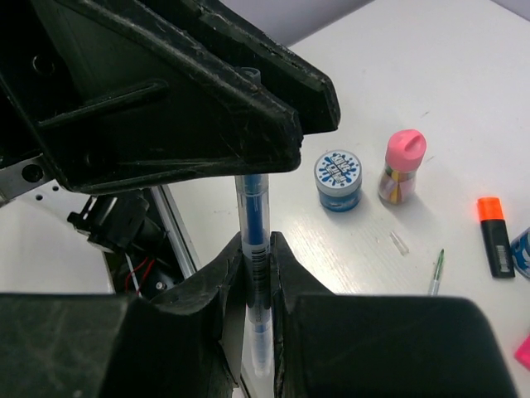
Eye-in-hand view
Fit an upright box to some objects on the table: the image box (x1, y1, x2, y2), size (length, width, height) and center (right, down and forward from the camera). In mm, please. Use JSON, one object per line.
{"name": "pink capped bottle", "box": [378, 129, 426, 204], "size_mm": [43, 37, 130], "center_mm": [172, -32, 412]}
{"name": "black orange highlighter", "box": [477, 197, 515, 279], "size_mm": [102, 28, 16], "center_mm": [293, 49, 405]}

